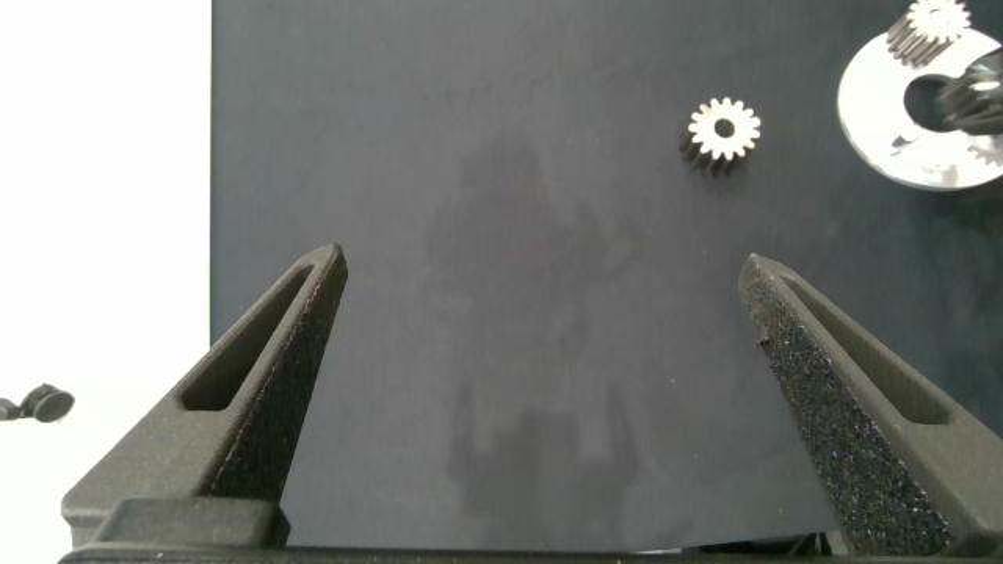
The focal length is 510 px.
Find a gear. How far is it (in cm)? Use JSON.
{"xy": [723, 133], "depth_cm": 38.6}
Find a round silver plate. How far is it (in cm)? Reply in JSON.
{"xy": [948, 162], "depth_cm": 37.7}
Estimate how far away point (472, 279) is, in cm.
39.6
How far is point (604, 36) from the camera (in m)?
0.433
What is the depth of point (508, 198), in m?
0.408
